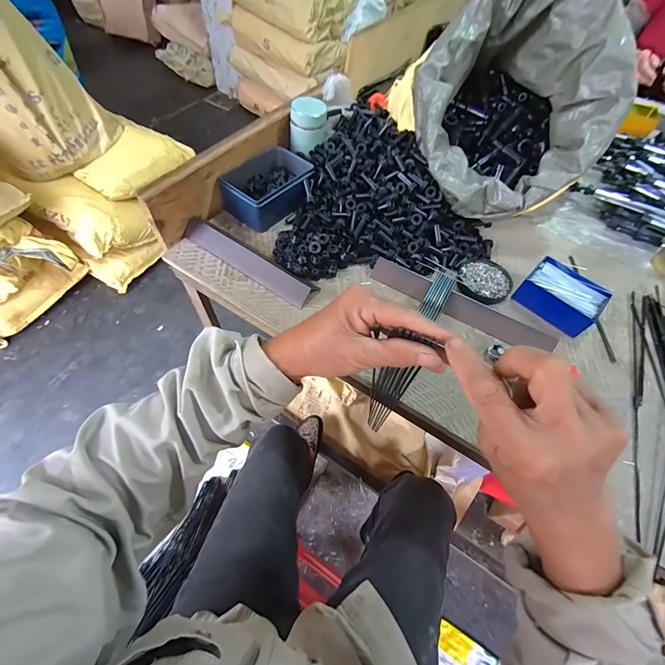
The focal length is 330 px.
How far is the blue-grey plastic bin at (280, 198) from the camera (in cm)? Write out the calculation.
Edge pixels: (228, 212), (307, 161)
Real size ≈ 16.7 cm
Size in pixels = √((307 - 228)² + (212 - 161)²) = 94 px
Depth = focal length × real size / size in pixels = 330 × 16.7 / 94 = 58.6 cm
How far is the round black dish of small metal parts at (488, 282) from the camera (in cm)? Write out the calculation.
Edge pixels: (457, 284), (513, 284)
Real size ≈ 9.1 cm
Size in pixels = 513 - 457 = 56 px
Depth = focal length × real size / size in pixels = 330 × 9.1 / 56 = 53.6 cm
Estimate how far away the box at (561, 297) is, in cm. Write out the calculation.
Edge pixels: (528, 275), (598, 321)
Real size ≈ 13.0 cm
Size in pixels = √((598 - 528)² + (321 - 275)²) = 84 px
Depth = focal length × real size / size in pixels = 330 × 13.0 / 84 = 51.1 cm
